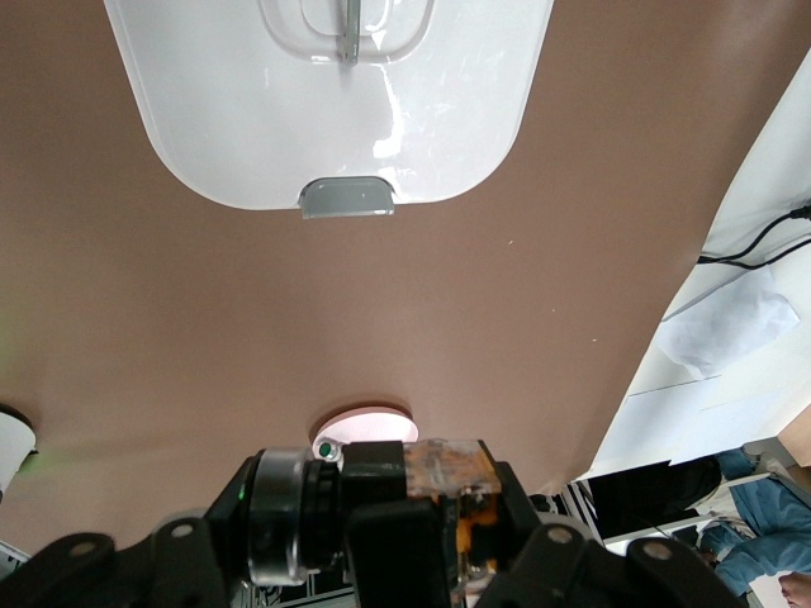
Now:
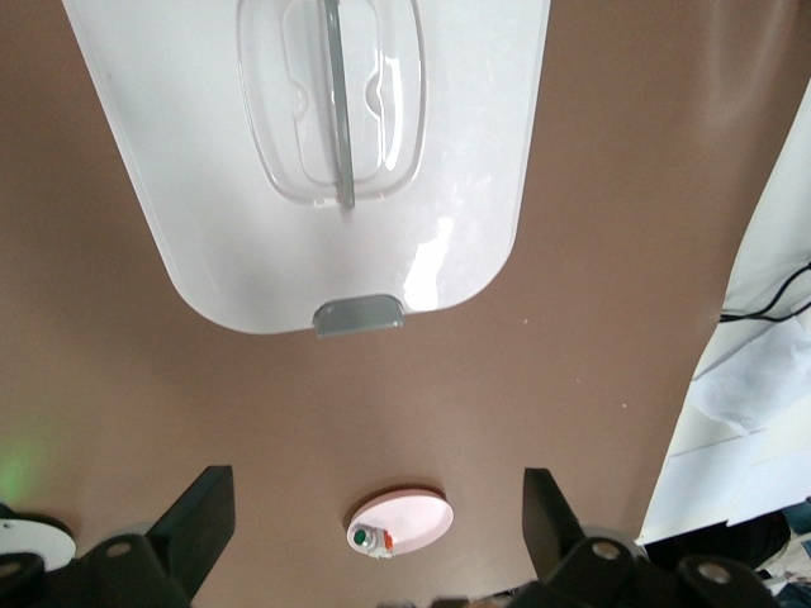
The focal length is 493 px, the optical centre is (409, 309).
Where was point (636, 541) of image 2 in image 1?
[586, 474]
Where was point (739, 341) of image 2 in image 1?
[712, 285]
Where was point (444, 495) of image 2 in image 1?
[410, 415]
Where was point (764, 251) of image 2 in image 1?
[752, 194]
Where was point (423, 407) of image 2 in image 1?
[399, 323]
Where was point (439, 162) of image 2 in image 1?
[450, 27]
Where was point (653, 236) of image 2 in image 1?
[648, 164]
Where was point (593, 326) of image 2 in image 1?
[576, 254]
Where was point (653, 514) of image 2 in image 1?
[604, 450]
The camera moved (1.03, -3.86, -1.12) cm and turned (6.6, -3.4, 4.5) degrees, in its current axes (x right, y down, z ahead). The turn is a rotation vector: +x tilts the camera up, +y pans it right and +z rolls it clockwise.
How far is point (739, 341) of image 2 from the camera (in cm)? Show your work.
Same point in image 1: (712, 285)
Lens distortion: small
With the camera's turn undone = (712, 285) rotated by (-6.6, 3.4, -4.5) degrees = (753, 316)
Disparity in y = 316 − 341 = -25 px
Pixels from centre = 316 − 309 = 7 px
Depth = (focal length × move down − pixels from centre × move ahead) / disparity = (493 × (-3.86) − 7 × (-1.12)) / (-25) = (-1902.98 − (-7.84)) / (-25) = -1895.14 / (-25) = 75.8 cm
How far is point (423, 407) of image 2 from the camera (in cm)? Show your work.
Same point in image 1: (399, 323)
Lens distortion: small
With the camera's turn undone = (399, 323) rotated by (-6.6, 3.4, -4.5) degrees = (432, 380)
Disparity in y = 380 − 407 = -27 px
Pixels from centre = 380 − 309 = 71 px
Depth = (focal length × move down − pixels from centre × move ahead) / disparity = (493 × (-3.86) − 71 × (-1.12)) / (-27) = (-1902.98 − (-79.52)) / (-27) = -1823.46 / (-27) = 67.5 cm
